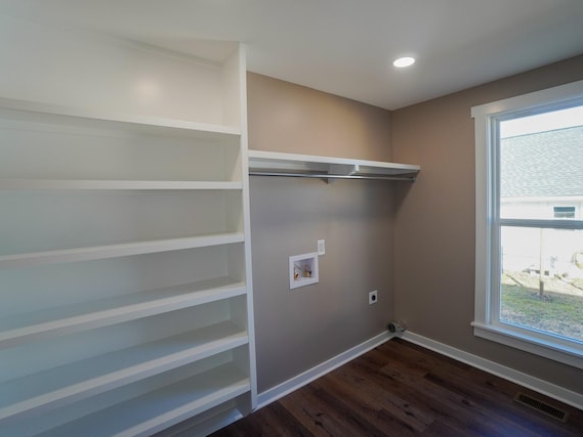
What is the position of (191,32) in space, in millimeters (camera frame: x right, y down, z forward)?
(-535, -1000, 1586)

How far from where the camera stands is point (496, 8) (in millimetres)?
1393

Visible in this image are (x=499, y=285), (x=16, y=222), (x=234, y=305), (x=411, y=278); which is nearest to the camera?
(x=16, y=222)

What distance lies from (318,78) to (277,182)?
33.6 inches

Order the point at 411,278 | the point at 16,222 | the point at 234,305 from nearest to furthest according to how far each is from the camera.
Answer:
the point at 16,222 < the point at 234,305 < the point at 411,278

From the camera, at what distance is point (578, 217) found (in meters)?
1.99

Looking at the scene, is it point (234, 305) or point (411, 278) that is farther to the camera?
point (411, 278)

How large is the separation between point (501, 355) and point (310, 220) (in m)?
1.94

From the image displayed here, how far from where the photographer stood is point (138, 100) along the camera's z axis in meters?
1.71

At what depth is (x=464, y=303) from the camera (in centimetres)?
257

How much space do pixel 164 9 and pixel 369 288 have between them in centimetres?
265

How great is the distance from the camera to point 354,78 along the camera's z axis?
221 centimetres

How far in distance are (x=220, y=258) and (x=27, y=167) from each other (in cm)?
107

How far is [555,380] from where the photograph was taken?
2.07 meters

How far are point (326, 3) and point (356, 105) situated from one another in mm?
1459

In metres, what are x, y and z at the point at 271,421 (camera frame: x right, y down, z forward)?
(-0.14, 1.39, 2.00)

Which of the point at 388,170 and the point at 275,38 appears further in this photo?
the point at 388,170

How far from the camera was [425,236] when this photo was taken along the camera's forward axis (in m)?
2.82

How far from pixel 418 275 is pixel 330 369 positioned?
4.13 feet

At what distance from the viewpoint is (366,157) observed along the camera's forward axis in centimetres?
284

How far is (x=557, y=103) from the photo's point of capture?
2032mm

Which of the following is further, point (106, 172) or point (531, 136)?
point (531, 136)

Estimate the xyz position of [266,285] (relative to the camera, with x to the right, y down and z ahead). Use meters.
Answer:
(-0.18, 0.50, 2.19)
